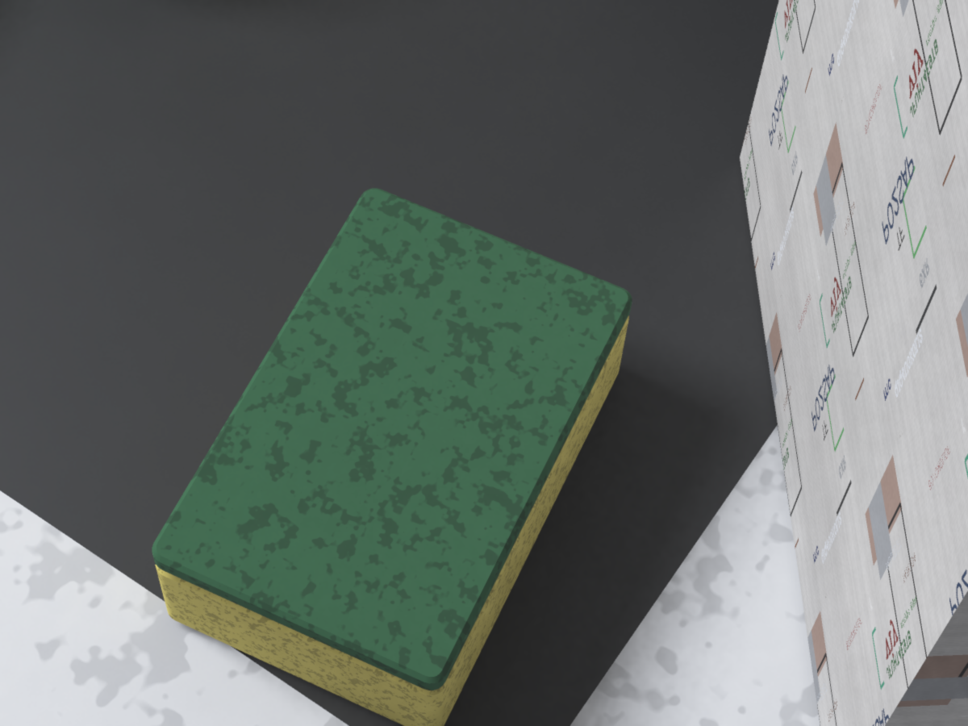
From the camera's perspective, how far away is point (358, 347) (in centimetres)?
44.9

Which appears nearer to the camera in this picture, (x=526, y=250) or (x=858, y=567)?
(x=858, y=567)

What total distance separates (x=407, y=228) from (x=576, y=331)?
0.150 feet

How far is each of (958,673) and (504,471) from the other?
0.364ft

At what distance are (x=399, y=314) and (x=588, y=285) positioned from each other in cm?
4.3

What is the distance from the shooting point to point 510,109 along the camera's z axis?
52.5 cm

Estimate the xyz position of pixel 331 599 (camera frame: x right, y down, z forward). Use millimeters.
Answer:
(-31, 48, 420)

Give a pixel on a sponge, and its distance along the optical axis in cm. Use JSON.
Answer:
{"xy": [394, 459], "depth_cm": 43.6}

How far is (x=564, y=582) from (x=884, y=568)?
0.313 ft

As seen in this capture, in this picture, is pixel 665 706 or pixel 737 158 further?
pixel 737 158

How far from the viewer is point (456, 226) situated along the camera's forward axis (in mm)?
465

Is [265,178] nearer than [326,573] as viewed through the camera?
No

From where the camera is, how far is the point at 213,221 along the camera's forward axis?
1.656 feet

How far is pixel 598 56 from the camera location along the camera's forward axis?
53.4cm

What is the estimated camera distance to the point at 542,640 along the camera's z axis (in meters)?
0.454

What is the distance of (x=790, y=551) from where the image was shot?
1.533ft

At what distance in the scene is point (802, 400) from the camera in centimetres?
45.4

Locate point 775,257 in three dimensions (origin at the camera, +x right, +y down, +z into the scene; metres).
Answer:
(0.068, -0.024, 0.478)
